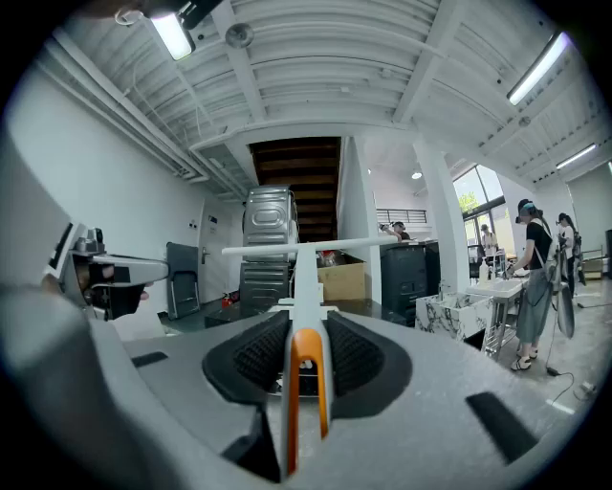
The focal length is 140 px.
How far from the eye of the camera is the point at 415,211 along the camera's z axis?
4850mm

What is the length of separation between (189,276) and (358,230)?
8.609 feet

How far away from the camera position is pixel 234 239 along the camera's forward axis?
3.371 m

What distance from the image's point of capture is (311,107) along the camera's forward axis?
52.34 inches

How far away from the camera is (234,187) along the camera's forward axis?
2.571 meters

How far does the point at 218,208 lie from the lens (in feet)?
9.988

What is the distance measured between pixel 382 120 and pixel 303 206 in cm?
181.9

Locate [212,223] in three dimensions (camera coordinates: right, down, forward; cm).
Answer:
(-211.2, -39.0, 284.2)

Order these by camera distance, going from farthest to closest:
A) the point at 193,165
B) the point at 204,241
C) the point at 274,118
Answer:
the point at 204,241, the point at 193,165, the point at 274,118

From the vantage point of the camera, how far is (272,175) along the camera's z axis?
2199 mm

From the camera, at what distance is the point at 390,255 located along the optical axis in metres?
1.396

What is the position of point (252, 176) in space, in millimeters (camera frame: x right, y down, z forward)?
(-919, -1076, 2198)

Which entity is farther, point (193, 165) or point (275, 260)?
point (193, 165)

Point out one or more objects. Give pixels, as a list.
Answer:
- squeegee (306, 278)

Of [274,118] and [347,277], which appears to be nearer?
[347,277]

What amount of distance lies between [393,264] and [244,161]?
96.41 inches

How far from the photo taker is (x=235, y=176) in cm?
238.0

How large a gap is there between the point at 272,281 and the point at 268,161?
179.4 centimetres
